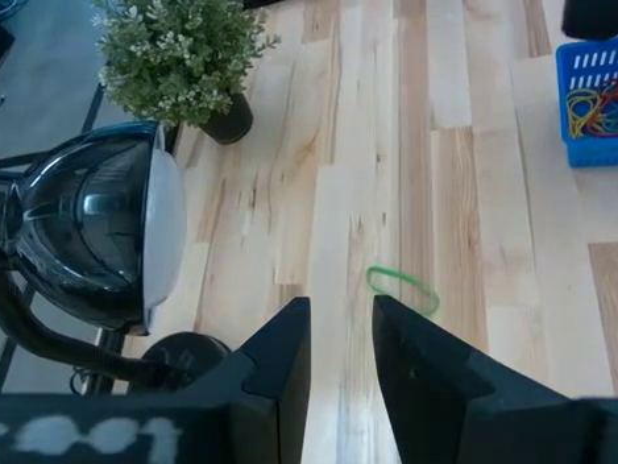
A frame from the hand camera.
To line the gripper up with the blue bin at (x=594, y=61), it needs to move 26 centimetres right.
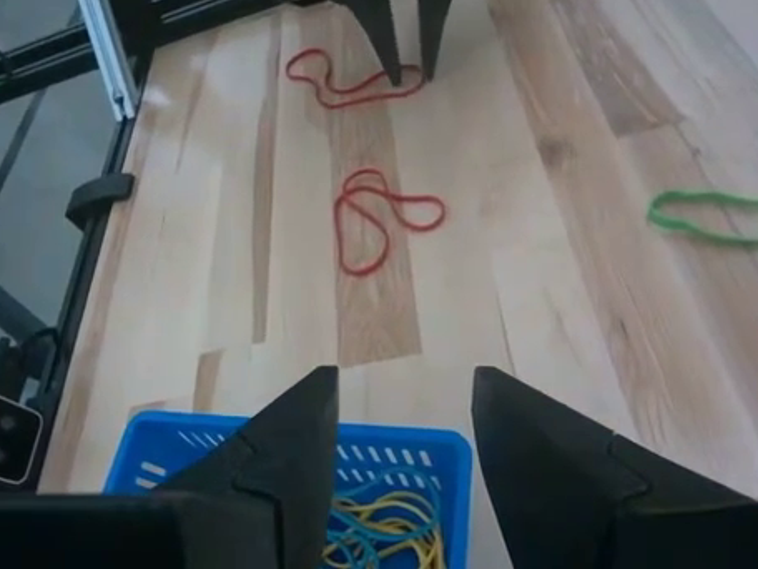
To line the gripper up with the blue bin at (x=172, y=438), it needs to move 9 centimetres left.
